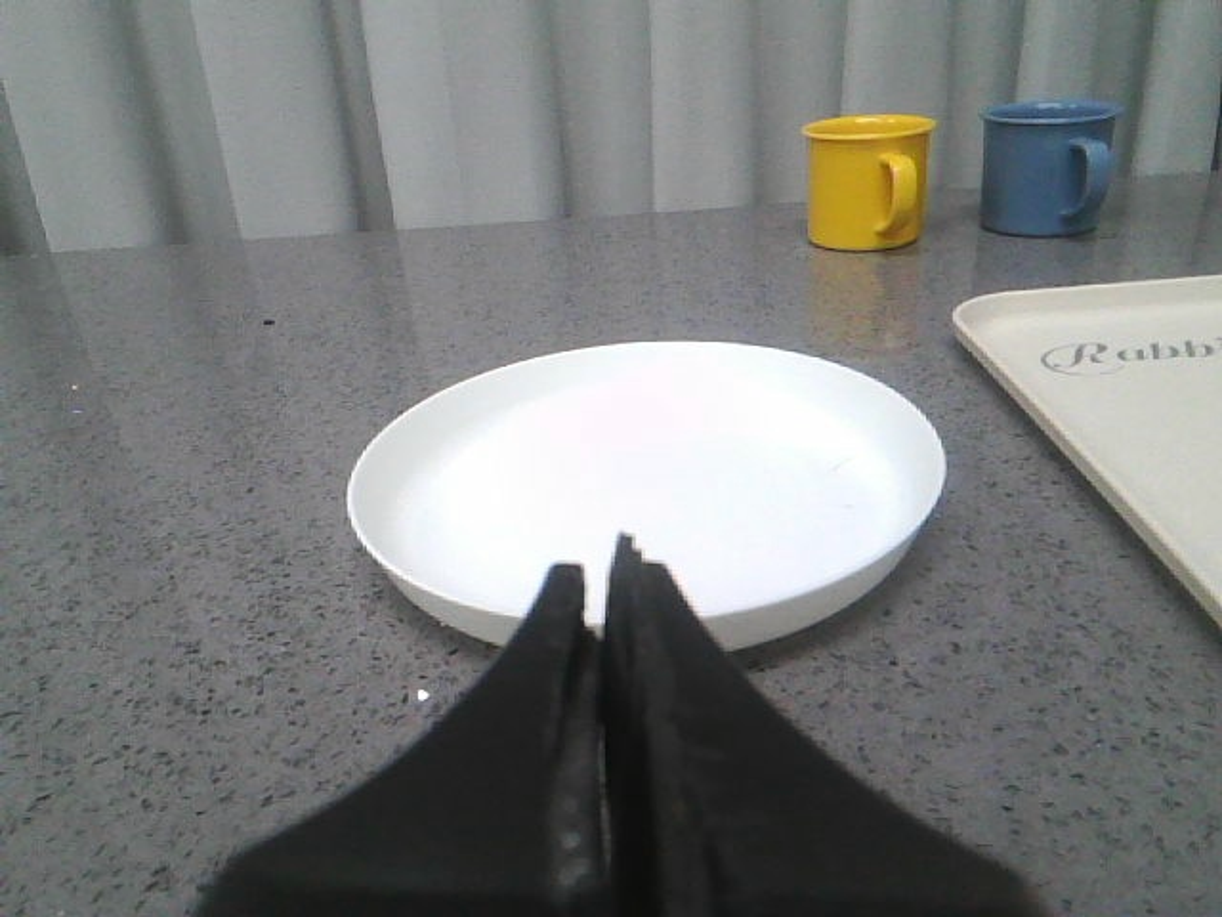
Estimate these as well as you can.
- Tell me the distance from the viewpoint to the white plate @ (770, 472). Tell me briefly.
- Looks like 32 centimetres.
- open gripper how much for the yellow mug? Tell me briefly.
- That'd be about 7 centimetres.
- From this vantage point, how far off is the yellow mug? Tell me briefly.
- About 54 centimetres from the camera.
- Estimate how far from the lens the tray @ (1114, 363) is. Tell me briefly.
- The tray @ (1114, 363) sits about 37 centimetres away.
